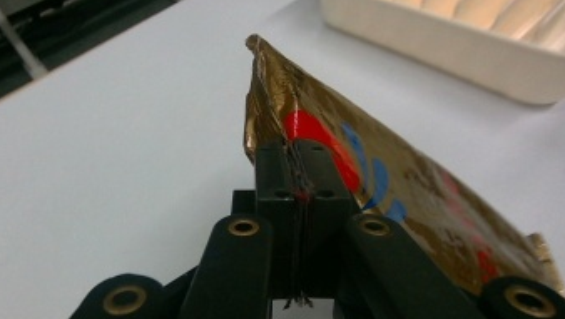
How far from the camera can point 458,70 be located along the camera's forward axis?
0.293 metres

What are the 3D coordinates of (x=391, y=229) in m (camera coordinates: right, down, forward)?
(0.021, 0.014, 0.072)

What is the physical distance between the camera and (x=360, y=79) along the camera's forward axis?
12.31 inches

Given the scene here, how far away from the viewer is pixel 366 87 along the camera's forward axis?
306 millimetres

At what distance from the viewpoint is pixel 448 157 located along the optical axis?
0.255m

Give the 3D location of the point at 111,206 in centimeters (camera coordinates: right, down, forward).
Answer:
(-12.2, 3.3, 25.0)

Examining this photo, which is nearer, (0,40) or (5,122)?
(5,122)

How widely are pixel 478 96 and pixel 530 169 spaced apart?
0.235 ft

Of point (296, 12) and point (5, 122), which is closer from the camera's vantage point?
point (5, 122)

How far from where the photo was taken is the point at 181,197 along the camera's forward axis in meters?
0.250

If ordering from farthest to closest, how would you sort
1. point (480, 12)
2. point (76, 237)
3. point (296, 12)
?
1. point (296, 12)
2. point (480, 12)
3. point (76, 237)

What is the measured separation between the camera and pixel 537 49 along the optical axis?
9.42 inches

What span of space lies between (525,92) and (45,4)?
5.640 ft

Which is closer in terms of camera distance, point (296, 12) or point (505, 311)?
point (505, 311)

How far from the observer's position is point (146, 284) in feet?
0.193

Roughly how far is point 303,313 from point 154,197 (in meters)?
0.128

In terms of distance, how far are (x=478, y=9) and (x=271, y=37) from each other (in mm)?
179

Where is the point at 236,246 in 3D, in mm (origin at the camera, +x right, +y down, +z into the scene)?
(-8, 16, 66)

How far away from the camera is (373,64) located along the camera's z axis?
324 millimetres

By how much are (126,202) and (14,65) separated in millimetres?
1751

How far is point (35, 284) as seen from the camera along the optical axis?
0.709 feet

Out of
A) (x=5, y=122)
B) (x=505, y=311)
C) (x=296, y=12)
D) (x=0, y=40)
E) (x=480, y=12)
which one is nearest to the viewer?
(x=505, y=311)

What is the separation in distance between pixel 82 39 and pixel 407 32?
1761 mm
